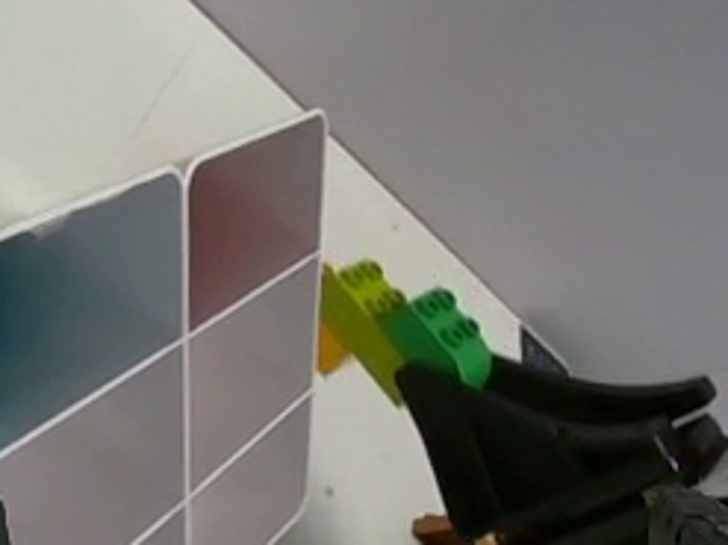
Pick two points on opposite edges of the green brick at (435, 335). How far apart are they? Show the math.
Physical size ≈ 4.4 cm
Edges: (411, 304), (475, 384)
Size in pixels = √((475 - 411)² + (384 - 304)²) = 102 px
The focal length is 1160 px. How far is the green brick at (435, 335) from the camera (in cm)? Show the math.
Depth = focal length × physical size / size in pixels = 1160 × 4.4 / 102 = 50.0 cm
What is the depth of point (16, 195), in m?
0.45
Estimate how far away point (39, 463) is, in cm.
37.6
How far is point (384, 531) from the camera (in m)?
0.66
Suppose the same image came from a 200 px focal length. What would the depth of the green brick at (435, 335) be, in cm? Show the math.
Depth = focal length × physical size / size in pixels = 200 × 4.4 / 102 = 8.6 cm
